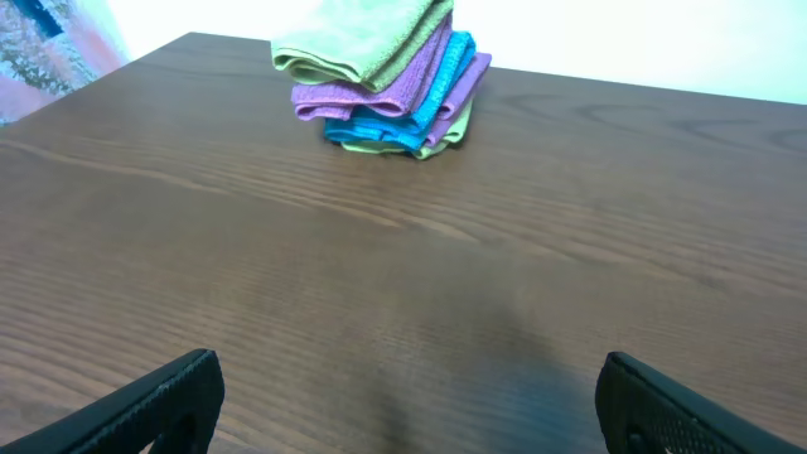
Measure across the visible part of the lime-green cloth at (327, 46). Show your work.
True span ≈ 12.3 cm
Endpoints: (271, 46), (421, 46)
Span in the image = 421 - 271 = 150 px
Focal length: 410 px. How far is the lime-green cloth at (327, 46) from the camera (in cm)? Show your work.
Distance from the camera = focal length * true span / span in the image = 410 * 12.3 / 150 = 33.6 cm
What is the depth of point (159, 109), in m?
0.470
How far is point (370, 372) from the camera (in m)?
0.243
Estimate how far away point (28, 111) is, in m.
0.655
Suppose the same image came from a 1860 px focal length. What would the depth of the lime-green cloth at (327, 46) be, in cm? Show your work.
Distance from the camera = focal length * true span / span in the image = 1860 * 12.3 / 150 = 152.5 cm
